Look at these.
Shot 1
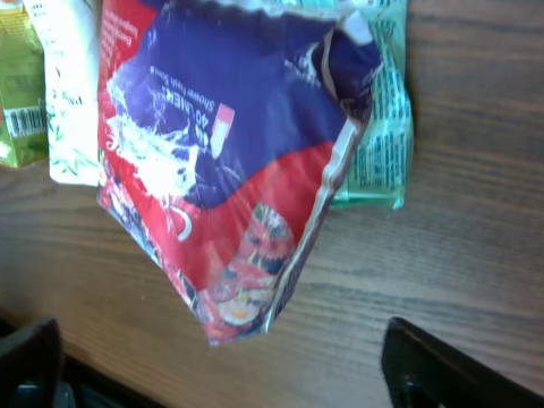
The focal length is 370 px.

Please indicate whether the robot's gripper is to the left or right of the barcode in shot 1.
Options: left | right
right
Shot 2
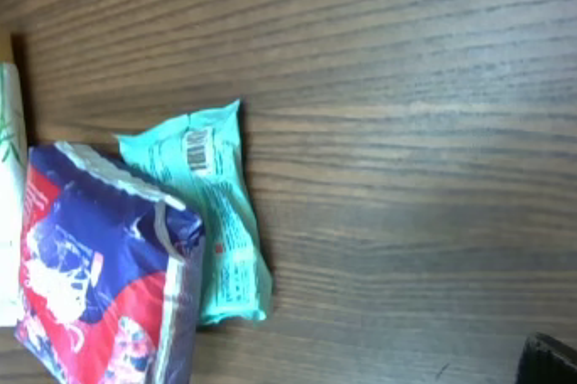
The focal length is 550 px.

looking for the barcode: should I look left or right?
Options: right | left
left
